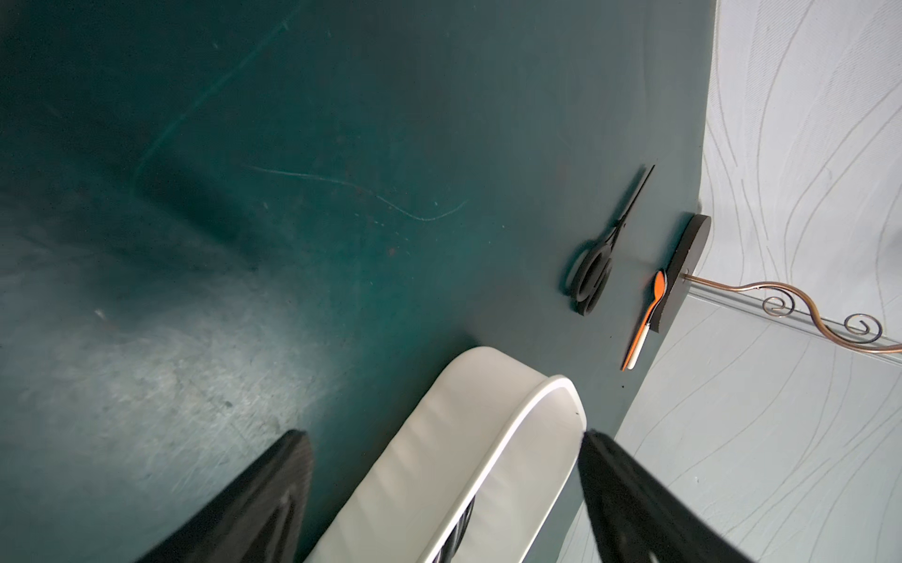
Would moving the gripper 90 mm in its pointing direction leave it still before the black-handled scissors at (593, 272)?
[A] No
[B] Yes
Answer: B
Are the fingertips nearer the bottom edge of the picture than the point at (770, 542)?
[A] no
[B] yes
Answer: A
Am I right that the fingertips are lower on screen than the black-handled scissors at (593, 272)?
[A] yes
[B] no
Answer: A
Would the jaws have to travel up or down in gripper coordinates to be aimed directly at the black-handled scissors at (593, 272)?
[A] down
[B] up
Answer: A
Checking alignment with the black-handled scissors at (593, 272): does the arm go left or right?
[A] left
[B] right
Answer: B
